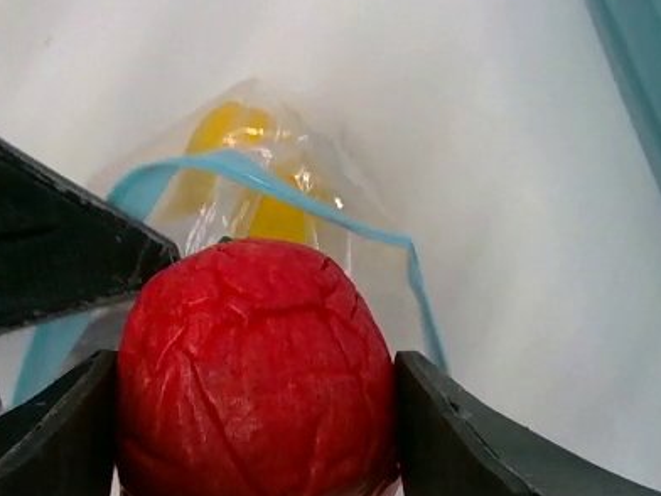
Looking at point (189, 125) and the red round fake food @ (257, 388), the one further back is point (189, 125).
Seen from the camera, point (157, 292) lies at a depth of five inches.
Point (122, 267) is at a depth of seven inches.
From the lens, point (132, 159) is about twelve inches away.
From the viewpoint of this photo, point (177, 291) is five inches away.
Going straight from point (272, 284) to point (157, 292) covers one inch.
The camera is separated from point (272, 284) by five inches.
